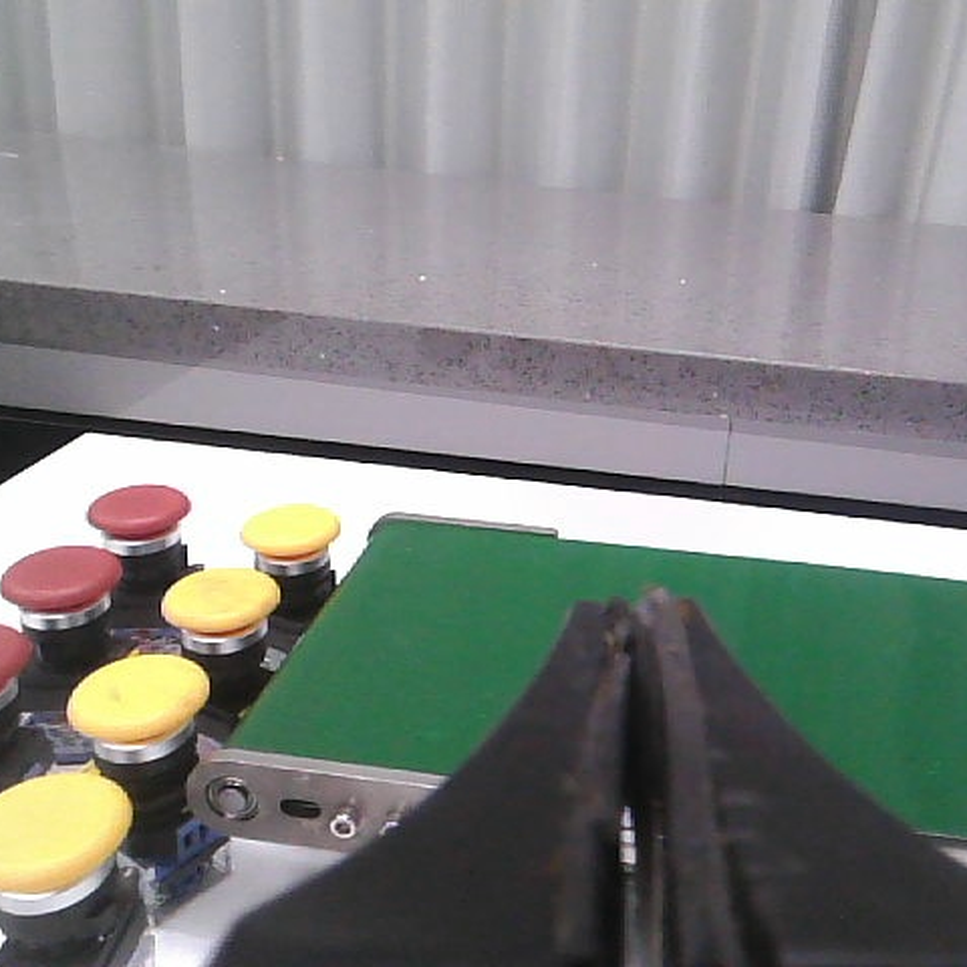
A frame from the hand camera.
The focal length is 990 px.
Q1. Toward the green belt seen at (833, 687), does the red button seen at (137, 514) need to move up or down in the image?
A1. down

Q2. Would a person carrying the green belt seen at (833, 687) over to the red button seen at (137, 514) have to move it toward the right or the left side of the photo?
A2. left

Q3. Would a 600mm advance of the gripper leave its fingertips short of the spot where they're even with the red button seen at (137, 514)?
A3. no

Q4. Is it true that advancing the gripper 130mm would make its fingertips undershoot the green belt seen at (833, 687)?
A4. yes

